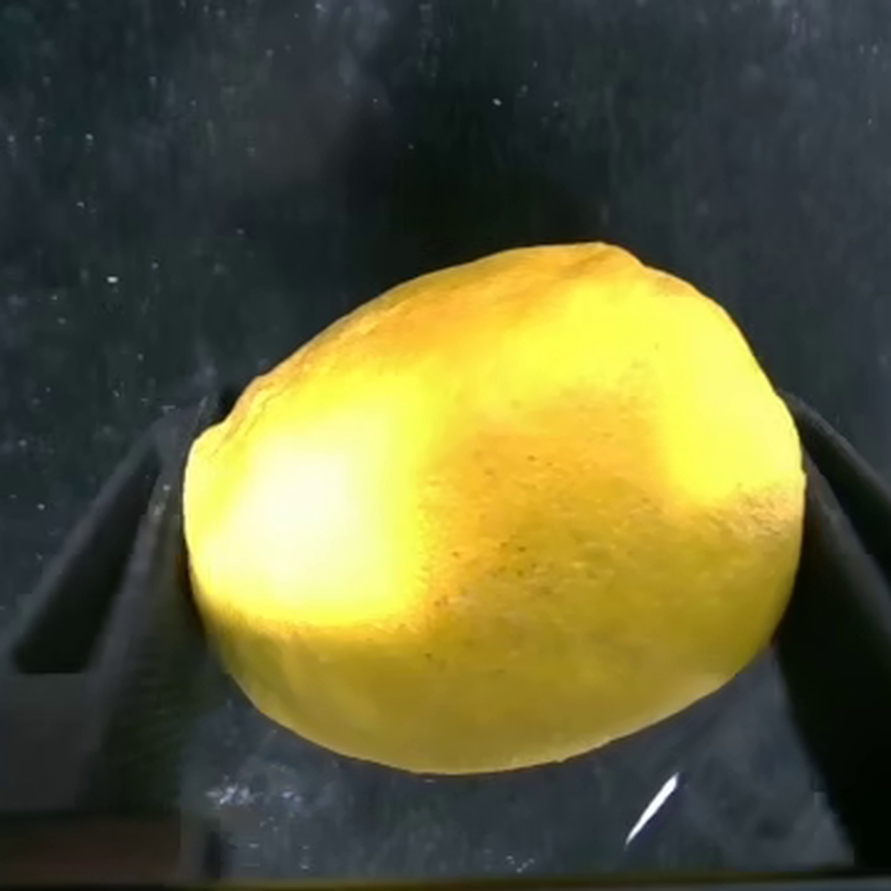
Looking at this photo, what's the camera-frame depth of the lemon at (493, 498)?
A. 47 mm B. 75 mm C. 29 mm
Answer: B
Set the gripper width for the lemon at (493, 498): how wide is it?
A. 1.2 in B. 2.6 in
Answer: B
